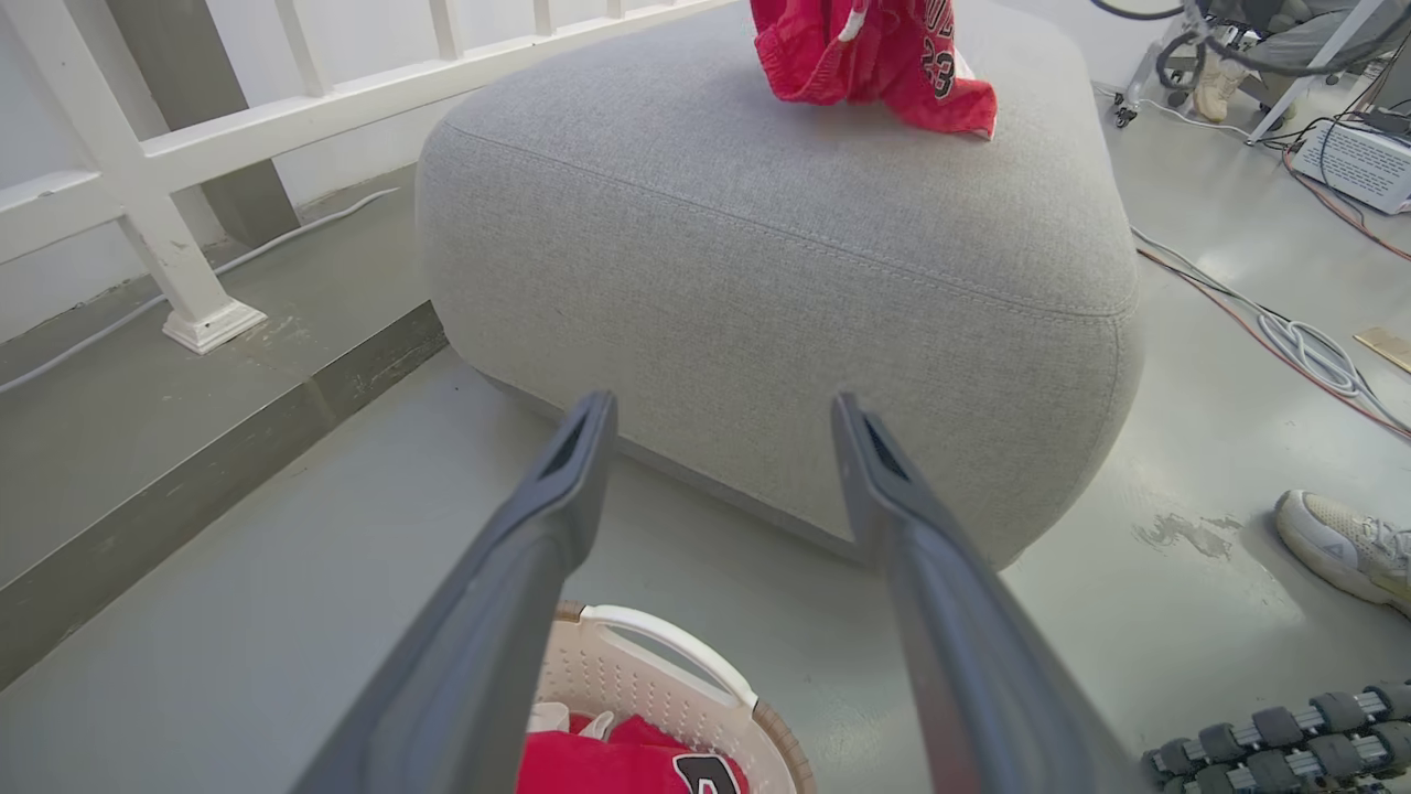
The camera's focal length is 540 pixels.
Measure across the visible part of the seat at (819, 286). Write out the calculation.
Actual size ≈ 49.6 cm
Edge pixels: (430, 291), (1136, 282)
Apparent size = sqrt((1136 - 430)^2 + (291 - 282)^2) = 706 px
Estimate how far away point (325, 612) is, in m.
0.426
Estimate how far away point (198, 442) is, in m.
0.442
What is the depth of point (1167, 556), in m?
0.544
